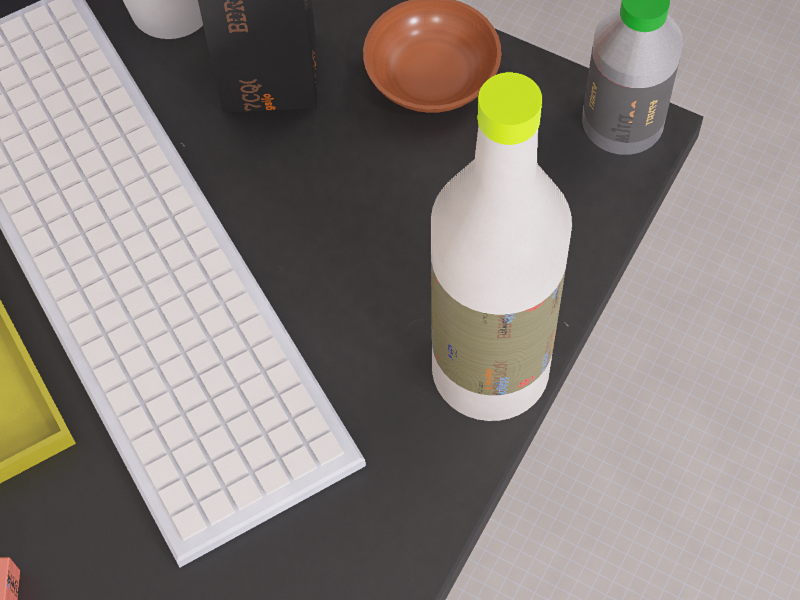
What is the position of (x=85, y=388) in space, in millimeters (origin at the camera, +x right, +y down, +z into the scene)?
(-201, 56, 974)

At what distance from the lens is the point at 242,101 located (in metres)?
1.072

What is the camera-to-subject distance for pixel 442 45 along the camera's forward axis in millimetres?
1102

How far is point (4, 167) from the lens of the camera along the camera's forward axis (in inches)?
41.20

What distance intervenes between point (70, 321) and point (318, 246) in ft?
0.562

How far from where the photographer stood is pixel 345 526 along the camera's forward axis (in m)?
0.941

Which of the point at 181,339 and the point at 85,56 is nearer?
the point at 181,339

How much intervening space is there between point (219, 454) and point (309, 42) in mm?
284

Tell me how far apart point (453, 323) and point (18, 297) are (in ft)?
1.058

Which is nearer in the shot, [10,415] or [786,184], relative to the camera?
[10,415]

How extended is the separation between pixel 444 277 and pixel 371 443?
0.569 ft

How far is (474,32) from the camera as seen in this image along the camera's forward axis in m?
1.093

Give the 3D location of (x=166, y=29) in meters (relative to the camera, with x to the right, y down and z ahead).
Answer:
(-0.169, -0.195, 1.102)

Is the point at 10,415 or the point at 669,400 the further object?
the point at 669,400

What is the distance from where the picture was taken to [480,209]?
30.71 inches

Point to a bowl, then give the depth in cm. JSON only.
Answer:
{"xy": [431, 54], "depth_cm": 109.8}

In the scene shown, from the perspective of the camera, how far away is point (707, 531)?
5.197 ft

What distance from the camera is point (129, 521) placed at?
945mm
